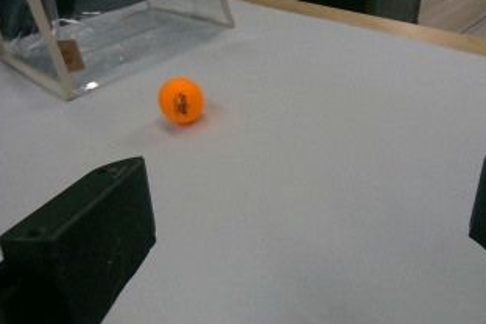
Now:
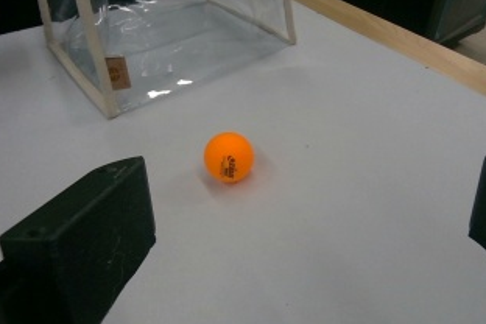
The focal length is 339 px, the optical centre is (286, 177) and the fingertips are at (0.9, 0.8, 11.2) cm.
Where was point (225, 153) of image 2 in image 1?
[175, 92]
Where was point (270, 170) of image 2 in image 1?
[222, 112]
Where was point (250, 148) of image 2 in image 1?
[199, 90]
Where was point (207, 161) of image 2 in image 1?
[162, 104]
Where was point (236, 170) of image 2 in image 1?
[188, 106]
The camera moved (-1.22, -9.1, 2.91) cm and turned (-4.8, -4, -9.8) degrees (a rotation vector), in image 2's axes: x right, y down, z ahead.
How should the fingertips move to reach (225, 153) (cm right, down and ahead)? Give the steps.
Match in image 1: (175, 92)
Lens distortion: small
Corrected for the turn = (175, 92) rotated by (4.8, 4, 9.8) degrees = (216, 47)
Shift in y = 47 - 153 = -106 px
Pixels from centre = 47 - 177 = -130 px
Depth = (focal length * move down - pixels from centre * move ahead) / shift = (339 * (-9.1) - (-130) * 2.91) / (-106) = (-3084.9 - (-378.3)) / (-106) = -2706.6 / (-106) = 25.5 cm
Right of the camera = (x - centre x) * depth / focal length = (225 - 286) * 25.5 / 339 = -4.6 cm
Down from the camera = (y - centre y) * depth / focal length = (153 - 177) * 25.5 / 339 = -1.8 cm
Offset = (right, down, depth) - fingertips = (-4.6, -1.8, 25.5) - (0.9, 0.8, 11.2) = (-5.5, -2.6, 14.3) cm
Between the fingers? no
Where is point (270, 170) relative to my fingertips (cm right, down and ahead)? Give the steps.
Match in image 1: (222, 112)
Lens distortion: small
Corrected for the turn = (222, 112) rotated by (4.8, 4, 9.8) degrees = (260, 75)
Shift in y = 75 - 170 = -95 px
Pixels from centre = 75 - 177 = -102 px
Depth = (focal length * move down - pixels from centre * move ahead) / shift = (339 * (-9.1) - (-102) * 2.91) / (-95) = (-3084.9 - (-296.82)) / (-95) = -2788.08 / (-95) = 29.3 cm
Right of the camera = (x - centre x) * depth / focal length = (270 - 286) * 29.3 / 339 = -1.4 cm
Down from the camera = (y - centre y) * depth / focal length = (170 - 177) * 29.3 / 339 = -0.6 cm
Offset = (right, down, depth) - fingertips = (-1.4, -0.6, 29.3) - (0.9, 0.8, 11.2) = (-2.3, -1.4, 18.1) cm
Between the fingers? no
